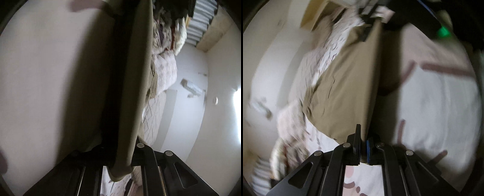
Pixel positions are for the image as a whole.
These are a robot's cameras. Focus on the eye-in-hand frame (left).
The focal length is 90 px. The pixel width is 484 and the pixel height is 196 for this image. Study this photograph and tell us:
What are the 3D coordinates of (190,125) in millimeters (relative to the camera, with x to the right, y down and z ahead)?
(1048, 361, 1109)

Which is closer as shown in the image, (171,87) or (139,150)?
(139,150)

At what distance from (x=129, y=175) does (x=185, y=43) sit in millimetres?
2178

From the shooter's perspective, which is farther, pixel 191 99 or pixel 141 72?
pixel 191 99

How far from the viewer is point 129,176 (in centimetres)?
91.2

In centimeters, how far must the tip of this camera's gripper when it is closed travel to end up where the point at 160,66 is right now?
70.5

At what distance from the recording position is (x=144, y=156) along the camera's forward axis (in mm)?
64

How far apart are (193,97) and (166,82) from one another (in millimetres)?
748

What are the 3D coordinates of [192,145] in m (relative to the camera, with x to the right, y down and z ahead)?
(1.160, 0.706, 1.077)

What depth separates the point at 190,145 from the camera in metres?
1.09

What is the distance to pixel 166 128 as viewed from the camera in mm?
1238

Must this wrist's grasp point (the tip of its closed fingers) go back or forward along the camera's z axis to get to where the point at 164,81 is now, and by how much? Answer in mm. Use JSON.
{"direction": "forward", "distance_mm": 621}

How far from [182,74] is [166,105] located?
0.55m

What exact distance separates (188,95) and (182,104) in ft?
0.59

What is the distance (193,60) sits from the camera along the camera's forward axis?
1.04 meters

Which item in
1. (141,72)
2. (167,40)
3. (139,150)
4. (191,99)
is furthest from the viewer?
(191,99)

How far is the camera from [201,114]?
1039mm

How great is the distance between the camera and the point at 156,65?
0.66m

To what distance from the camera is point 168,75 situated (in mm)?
729

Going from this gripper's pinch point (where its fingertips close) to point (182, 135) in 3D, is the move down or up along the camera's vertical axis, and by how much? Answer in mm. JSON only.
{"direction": "down", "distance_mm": 484}

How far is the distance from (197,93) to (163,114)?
2.049ft

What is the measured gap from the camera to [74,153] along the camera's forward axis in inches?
2.37

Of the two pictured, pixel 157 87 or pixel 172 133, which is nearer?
pixel 157 87

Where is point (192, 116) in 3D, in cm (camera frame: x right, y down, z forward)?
(107.4, 22.3, 109.7)

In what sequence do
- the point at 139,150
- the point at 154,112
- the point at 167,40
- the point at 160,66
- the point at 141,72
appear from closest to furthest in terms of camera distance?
the point at 141,72 → the point at 139,150 → the point at 167,40 → the point at 160,66 → the point at 154,112

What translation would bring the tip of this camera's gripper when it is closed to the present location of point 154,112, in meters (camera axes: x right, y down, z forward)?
(0.319, 0.058, 0.734)

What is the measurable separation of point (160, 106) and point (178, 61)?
849 mm
